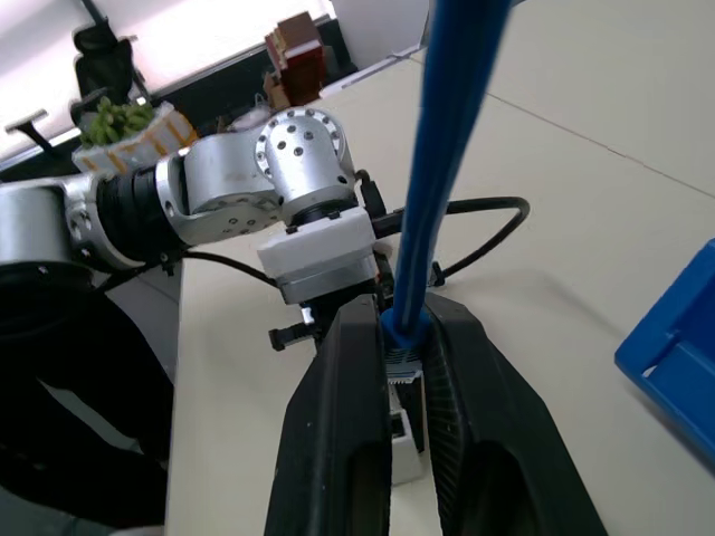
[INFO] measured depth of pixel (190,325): 0.37 m
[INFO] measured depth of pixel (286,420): 0.07 m
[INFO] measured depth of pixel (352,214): 0.19 m
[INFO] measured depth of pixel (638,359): 0.18 m
